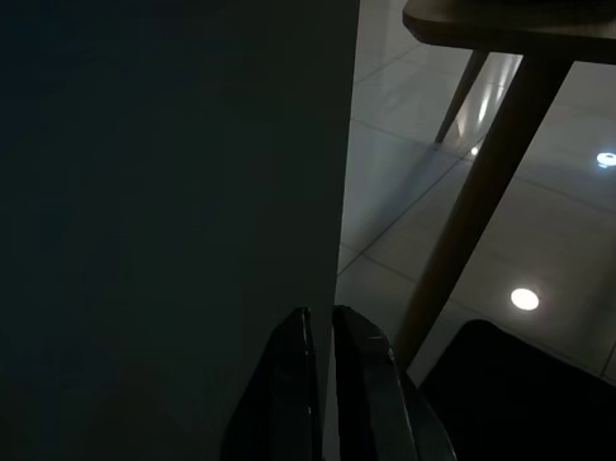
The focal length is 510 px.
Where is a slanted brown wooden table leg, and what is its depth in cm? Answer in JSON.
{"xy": [540, 76], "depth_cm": 51.2}
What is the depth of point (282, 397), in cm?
8.1
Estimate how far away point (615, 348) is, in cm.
101.6
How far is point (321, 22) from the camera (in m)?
0.30
